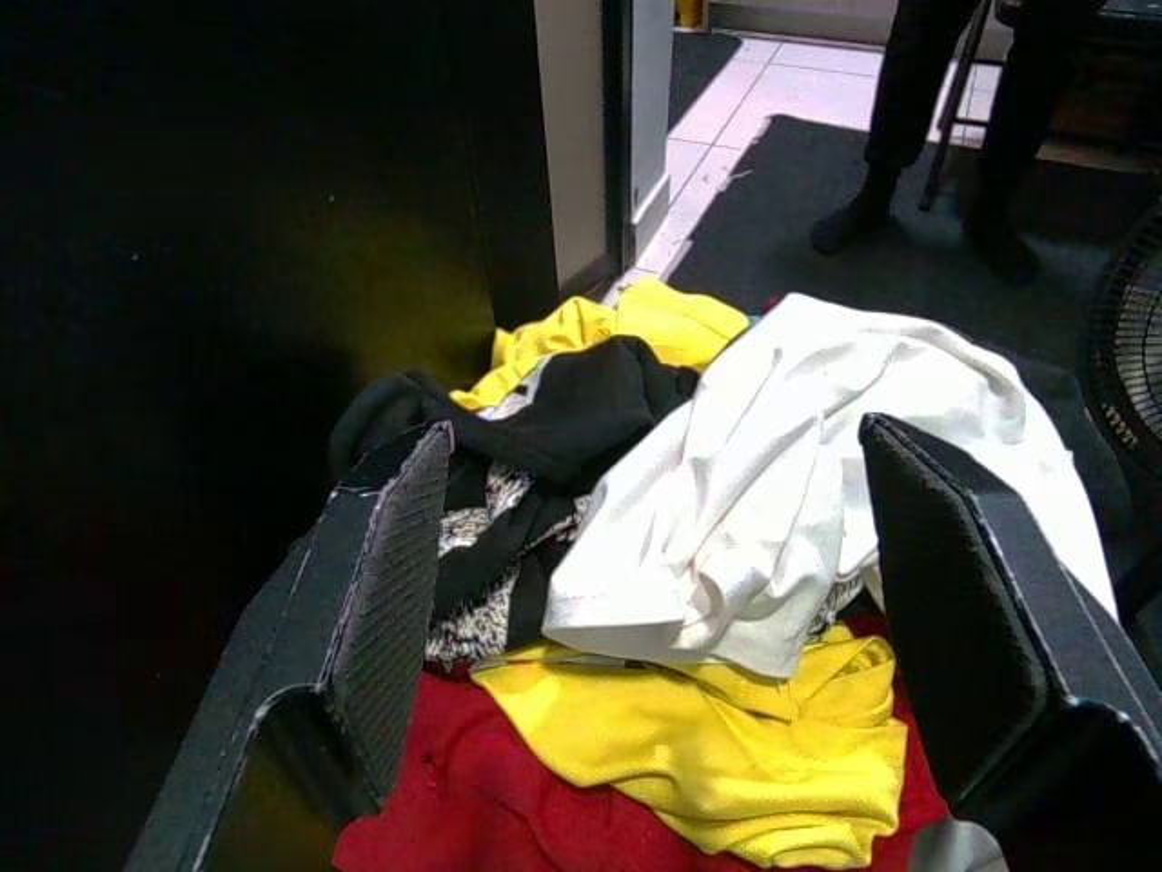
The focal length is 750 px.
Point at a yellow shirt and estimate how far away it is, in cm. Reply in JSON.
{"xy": [768, 771], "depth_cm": 29.1}
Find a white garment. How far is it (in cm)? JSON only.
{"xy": [723, 527], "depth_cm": 27.2}
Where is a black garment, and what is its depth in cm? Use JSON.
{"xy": [926, 28], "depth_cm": 117.1}
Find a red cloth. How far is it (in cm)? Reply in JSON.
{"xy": [474, 803], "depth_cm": 30.3}
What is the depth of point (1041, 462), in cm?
30.4
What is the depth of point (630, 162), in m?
1.245
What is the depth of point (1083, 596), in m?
0.074
